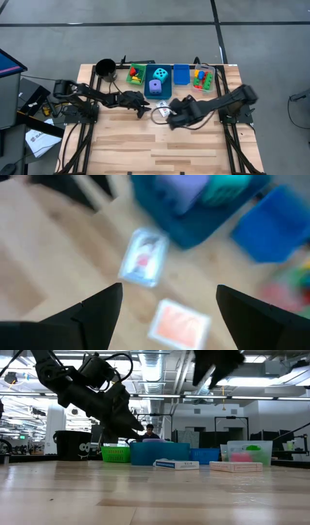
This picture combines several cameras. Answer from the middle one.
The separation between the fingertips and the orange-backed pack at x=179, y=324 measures 19 cm.
